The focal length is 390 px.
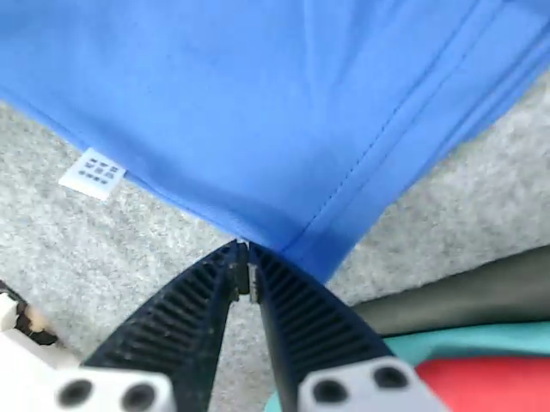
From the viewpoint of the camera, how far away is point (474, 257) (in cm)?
16.0

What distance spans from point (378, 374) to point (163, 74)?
117mm

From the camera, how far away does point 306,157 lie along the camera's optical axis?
0.482 feet

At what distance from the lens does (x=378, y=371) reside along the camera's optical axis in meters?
0.079

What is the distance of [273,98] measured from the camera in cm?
13.7

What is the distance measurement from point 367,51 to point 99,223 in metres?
0.143

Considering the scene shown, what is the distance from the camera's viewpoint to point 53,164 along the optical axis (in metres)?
0.174

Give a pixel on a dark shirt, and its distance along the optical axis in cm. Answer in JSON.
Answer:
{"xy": [464, 291], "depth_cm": 15.8}

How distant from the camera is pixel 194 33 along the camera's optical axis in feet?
0.427

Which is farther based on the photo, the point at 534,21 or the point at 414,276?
the point at 414,276

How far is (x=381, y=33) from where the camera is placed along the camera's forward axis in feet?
0.396

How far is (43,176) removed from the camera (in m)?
0.179

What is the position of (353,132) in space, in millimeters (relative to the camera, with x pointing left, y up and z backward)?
(-30, 24, -139)

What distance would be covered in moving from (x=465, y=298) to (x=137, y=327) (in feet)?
0.416

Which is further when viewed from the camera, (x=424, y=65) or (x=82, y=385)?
(x=424, y=65)

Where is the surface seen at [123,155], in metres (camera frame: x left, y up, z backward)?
(0.061, 0.019, -0.162)

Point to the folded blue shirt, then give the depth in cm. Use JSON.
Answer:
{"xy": [258, 104], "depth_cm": 14.0}

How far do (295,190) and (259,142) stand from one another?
0.077ft

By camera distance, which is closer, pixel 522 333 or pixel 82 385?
pixel 82 385
